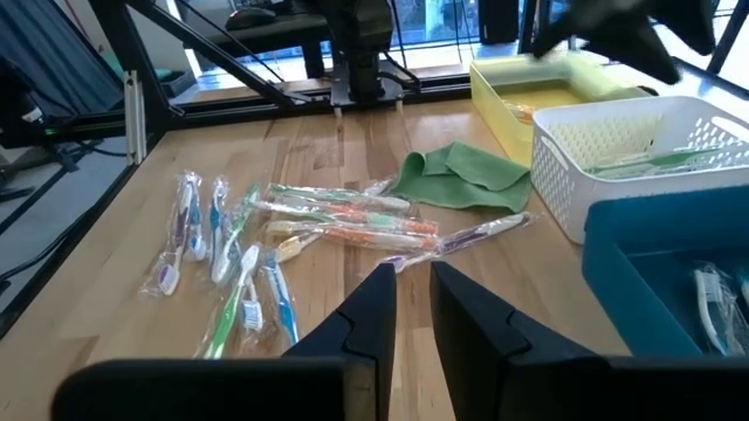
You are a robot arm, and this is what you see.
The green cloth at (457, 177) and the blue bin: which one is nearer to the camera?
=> blue bin
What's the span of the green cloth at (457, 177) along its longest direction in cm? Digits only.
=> 15.6
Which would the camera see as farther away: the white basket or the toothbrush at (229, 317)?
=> white basket
